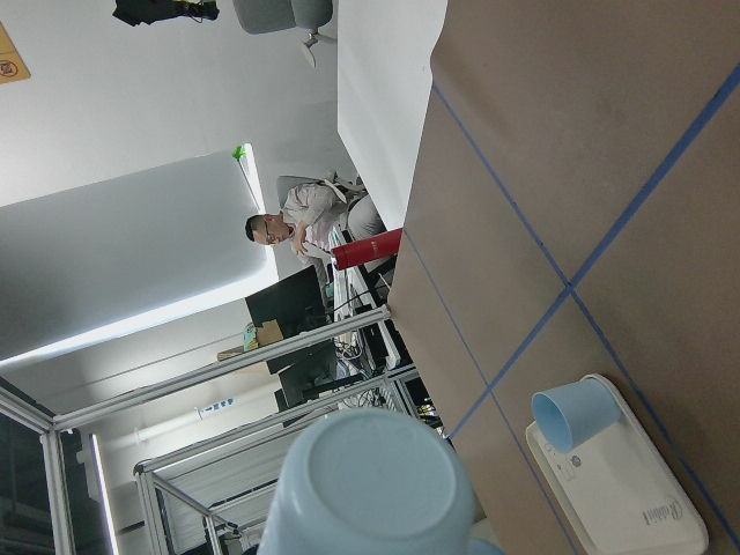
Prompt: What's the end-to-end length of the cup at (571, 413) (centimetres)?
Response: 10.2

